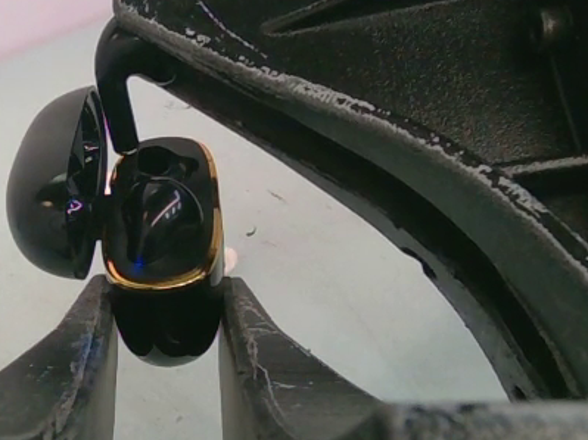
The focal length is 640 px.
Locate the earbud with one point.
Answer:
(118,81)

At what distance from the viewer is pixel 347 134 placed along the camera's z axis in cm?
10.6

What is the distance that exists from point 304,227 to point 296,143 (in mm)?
347

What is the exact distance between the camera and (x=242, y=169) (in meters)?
0.527

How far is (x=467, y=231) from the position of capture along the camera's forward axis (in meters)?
0.101

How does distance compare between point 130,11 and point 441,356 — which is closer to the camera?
point 130,11

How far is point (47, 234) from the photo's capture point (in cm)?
10.3

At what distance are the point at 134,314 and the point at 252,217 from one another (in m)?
0.367

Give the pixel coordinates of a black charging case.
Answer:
[161,228]

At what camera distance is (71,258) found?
0.106 meters

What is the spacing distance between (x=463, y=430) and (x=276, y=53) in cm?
9.0

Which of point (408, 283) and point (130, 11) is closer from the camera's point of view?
point (130, 11)

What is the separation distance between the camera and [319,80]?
11.2 cm

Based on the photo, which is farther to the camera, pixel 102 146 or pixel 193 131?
pixel 193 131

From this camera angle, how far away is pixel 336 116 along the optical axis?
10.5cm

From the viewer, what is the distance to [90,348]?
0.096 metres

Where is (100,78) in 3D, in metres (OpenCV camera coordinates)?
(-0.041, -0.030, 0.129)

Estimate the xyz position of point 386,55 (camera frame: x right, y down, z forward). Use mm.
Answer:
(15, -28, 112)
